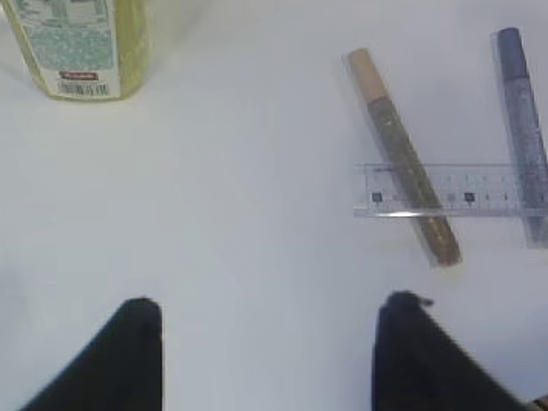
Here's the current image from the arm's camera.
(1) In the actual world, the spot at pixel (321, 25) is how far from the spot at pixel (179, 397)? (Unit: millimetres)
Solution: 221 mm
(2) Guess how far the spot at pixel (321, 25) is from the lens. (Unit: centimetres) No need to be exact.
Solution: 44 cm
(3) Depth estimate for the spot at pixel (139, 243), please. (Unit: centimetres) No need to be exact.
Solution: 39 cm
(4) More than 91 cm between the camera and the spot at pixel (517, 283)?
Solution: no
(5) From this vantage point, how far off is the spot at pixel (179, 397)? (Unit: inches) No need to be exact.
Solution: 15 in
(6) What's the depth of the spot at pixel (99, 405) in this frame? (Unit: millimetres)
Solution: 87 mm
